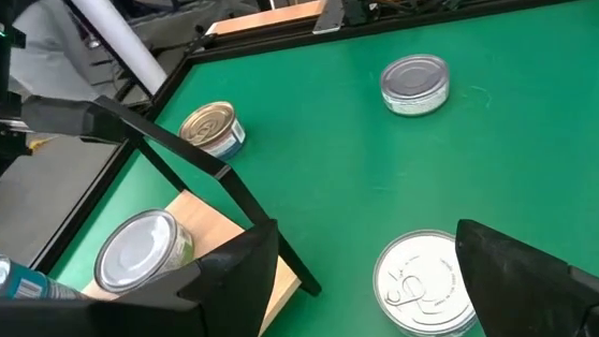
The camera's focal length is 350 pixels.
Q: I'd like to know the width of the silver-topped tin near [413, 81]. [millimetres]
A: approximately 83mm
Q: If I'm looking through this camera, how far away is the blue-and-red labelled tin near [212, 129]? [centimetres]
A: approximately 47.0cm
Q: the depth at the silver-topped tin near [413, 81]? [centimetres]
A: approximately 42.8cm
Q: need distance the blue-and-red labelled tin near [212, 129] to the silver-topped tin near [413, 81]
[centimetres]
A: approximately 27.2cm
